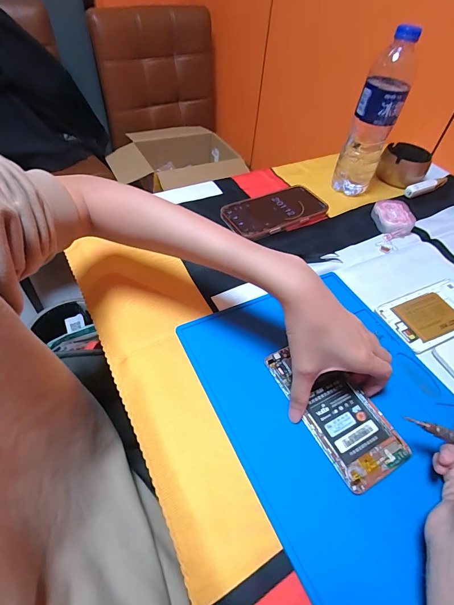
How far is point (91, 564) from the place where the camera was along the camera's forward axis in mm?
314

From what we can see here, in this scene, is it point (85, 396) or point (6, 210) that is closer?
point (6, 210)

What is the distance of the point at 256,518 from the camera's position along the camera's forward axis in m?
0.255

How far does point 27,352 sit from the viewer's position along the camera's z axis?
24.9 cm

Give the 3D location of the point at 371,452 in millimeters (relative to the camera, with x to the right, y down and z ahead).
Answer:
(127, 132, 287)

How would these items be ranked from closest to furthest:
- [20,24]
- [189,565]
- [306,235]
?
[189,565]
[306,235]
[20,24]

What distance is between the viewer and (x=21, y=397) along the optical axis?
26.3 centimetres

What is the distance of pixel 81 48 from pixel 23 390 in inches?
63.16

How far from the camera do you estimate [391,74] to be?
1.510 feet

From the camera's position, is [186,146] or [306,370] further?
[186,146]

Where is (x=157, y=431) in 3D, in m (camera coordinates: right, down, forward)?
(-0.063, 0.117, 0.295)

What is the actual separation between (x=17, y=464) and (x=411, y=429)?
356mm

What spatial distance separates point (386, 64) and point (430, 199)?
0.247 metres

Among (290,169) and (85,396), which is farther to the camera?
(290,169)

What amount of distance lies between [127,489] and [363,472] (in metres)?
0.260

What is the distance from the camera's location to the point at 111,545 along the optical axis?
13.13 inches

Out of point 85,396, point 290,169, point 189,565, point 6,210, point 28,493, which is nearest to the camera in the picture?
point 6,210

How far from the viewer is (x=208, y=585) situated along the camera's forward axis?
233 millimetres

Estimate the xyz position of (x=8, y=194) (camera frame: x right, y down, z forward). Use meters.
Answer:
(-0.155, -0.077, 0.231)

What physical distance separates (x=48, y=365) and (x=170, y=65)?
1.208 metres

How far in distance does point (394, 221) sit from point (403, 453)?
34.7 centimetres

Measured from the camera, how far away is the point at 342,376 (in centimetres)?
33.4

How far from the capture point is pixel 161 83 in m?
1.134
